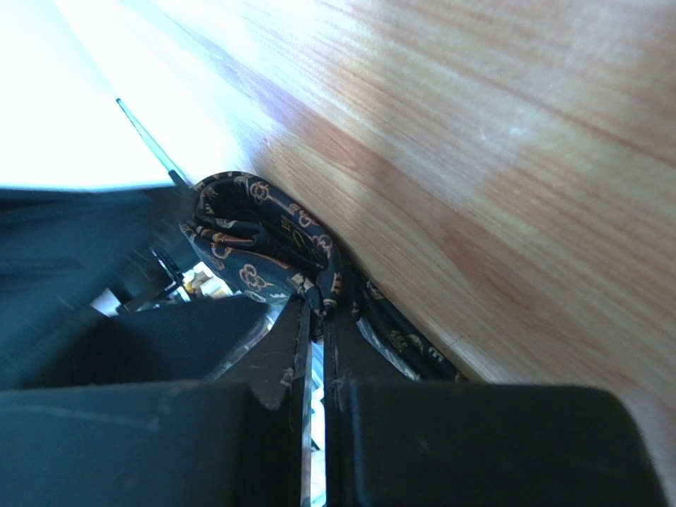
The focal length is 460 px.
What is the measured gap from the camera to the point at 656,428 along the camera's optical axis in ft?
0.207

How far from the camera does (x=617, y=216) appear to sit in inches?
1.79

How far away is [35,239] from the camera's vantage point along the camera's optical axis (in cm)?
12.1

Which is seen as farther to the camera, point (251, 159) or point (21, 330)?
point (251, 159)

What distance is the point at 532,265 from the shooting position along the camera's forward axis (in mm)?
63

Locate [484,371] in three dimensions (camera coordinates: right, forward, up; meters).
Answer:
(0.033, 0.105, -0.027)

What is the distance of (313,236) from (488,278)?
0.252 ft

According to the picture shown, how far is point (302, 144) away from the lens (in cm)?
10.9

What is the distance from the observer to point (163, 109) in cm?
29.0

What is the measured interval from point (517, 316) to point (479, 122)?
0.119 ft

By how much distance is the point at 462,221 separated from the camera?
0.232 ft

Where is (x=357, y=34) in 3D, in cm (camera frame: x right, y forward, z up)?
(0.3, 6.2, 3.0)

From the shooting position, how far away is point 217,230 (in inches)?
6.13

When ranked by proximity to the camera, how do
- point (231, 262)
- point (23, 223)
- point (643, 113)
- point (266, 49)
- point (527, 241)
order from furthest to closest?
point (231, 262) → point (23, 223) → point (266, 49) → point (527, 241) → point (643, 113)

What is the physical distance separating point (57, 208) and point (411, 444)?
0.129 m

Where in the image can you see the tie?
[258,227]

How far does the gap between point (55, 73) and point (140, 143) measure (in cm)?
15.7

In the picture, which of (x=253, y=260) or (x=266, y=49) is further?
(x=253, y=260)
